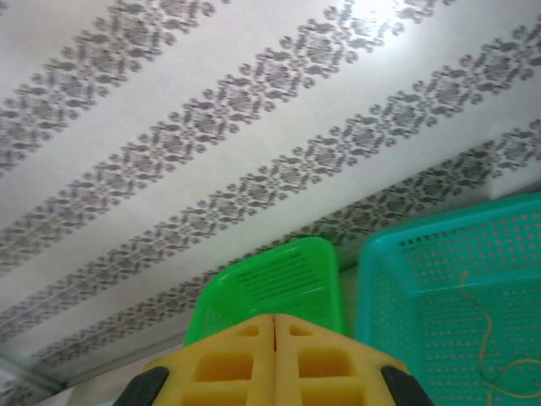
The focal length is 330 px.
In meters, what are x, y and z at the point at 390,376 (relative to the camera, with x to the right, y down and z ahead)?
(0.022, 0.031, 0.060)

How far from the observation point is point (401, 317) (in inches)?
16.89

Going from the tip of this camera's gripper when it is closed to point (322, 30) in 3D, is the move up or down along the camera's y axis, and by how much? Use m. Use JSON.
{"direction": "up", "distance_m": 0.244}

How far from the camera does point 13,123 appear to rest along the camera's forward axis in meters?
0.466

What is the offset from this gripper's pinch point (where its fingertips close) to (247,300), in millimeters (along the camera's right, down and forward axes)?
(-44, 138, 521)

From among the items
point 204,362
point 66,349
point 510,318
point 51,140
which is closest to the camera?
point 204,362

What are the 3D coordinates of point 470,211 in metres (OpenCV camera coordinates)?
(0.241, 0.005, 0.399)

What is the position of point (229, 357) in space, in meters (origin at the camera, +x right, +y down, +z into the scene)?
(-0.009, 0.032, 0.071)

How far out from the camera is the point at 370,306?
1.277 feet

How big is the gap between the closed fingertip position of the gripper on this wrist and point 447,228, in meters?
0.384

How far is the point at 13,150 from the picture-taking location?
1.608 feet

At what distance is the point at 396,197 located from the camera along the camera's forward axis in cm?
52.6

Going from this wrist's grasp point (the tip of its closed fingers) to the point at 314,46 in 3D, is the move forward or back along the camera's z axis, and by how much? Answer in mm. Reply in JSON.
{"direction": "forward", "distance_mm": 308}

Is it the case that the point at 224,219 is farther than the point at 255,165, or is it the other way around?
the point at 224,219

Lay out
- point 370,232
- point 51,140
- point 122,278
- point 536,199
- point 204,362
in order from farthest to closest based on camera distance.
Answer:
point 122,278 → point 370,232 → point 51,140 → point 536,199 → point 204,362

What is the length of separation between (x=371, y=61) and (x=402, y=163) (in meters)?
0.159

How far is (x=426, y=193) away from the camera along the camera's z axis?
0.521 meters

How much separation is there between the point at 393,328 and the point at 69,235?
0.544 meters

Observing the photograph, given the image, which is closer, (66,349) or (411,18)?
(411,18)

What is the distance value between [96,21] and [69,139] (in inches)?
6.84

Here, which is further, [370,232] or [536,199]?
[370,232]

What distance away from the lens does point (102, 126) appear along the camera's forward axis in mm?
467

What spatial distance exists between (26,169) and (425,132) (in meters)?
0.597

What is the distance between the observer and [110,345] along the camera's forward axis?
77.1 centimetres

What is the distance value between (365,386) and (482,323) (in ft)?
1.396

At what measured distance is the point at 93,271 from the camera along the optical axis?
634mm

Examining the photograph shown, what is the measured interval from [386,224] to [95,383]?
725 mm
